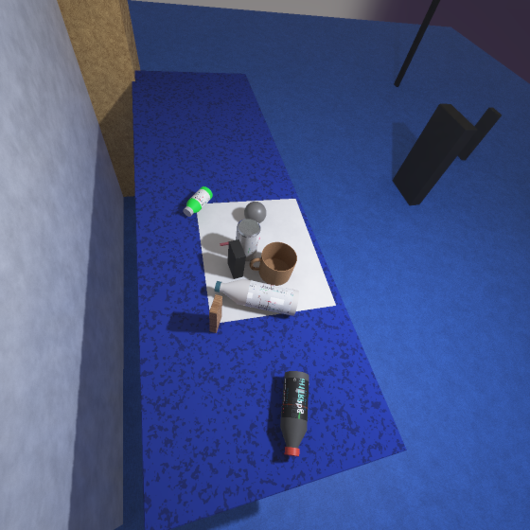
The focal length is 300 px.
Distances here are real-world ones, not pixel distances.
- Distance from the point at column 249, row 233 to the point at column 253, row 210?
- 15.3 cm.
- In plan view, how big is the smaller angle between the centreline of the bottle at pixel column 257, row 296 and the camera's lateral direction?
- 9 deg.
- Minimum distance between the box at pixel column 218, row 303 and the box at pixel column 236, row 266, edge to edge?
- 12.1 cm.
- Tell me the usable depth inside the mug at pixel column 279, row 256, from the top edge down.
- 7.7 cm.
